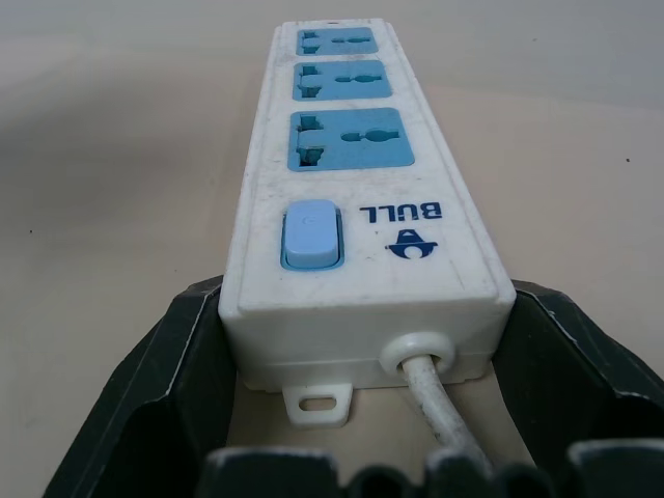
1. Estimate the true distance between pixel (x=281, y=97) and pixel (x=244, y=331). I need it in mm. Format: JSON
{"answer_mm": 87}
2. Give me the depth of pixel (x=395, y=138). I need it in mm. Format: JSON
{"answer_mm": 113}
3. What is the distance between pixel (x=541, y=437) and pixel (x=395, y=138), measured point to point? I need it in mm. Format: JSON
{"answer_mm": 78}
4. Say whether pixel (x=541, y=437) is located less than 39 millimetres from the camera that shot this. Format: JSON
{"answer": false}
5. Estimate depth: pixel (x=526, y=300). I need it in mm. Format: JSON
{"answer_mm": 75}
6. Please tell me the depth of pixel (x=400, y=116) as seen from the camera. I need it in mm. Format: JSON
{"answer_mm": 122}
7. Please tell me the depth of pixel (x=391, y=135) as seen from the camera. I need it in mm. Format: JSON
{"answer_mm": 117}
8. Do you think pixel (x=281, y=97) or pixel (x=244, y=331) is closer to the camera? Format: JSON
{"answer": "pixel (x=244, y=331)"}
